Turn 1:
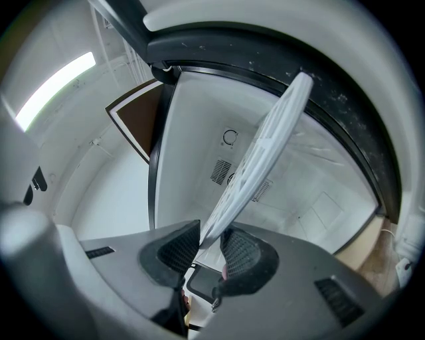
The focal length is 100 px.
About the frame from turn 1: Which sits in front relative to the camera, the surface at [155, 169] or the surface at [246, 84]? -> the surface at [246, 84]
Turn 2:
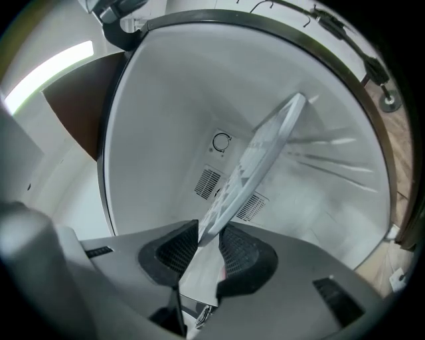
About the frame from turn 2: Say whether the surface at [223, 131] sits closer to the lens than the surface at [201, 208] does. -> yes
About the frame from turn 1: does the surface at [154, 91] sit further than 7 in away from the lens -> no
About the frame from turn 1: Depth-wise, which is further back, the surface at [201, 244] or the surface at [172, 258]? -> the surface at [201, 244]
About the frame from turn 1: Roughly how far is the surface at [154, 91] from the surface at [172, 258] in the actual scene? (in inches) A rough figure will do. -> about 7 in
